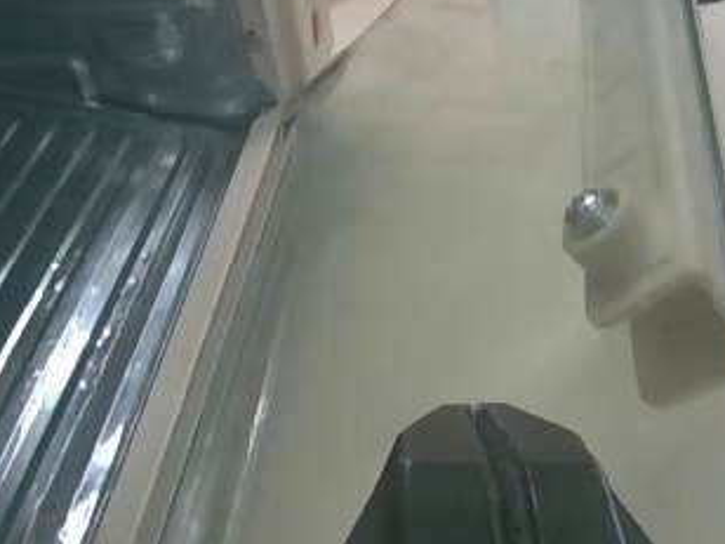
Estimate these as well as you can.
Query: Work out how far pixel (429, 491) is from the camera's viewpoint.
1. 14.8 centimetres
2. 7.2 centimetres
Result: 2
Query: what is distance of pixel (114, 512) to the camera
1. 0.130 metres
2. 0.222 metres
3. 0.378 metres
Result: 2
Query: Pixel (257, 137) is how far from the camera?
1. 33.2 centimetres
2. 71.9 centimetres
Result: 1
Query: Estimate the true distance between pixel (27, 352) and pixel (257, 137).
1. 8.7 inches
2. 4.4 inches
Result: 2
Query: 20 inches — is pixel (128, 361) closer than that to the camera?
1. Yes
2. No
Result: 1
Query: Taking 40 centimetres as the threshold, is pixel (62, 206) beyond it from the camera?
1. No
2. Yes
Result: 1
